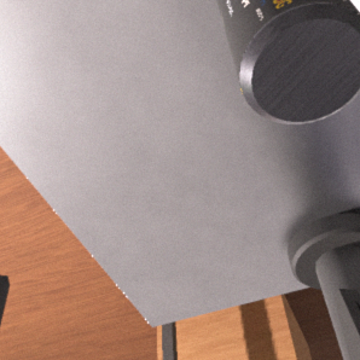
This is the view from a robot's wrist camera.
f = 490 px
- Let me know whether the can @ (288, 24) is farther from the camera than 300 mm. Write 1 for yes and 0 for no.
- 0
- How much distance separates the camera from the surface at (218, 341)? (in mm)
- The camera sees the surface at (218, 341) at a depth of 1947 mm.
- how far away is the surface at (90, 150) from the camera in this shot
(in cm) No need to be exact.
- In camera coordinates, the surface at (90, 150) has a depth of 38 cm.
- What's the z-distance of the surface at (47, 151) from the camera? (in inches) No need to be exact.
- From the viewpoint of this photo, the surface at (47, 151) is 15 in away.
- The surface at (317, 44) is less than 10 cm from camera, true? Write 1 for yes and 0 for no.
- 0
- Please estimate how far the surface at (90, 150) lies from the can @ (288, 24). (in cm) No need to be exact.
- The can @ (288, 24) lies at a distance from the surface at (90, 150) of about 23 cm.
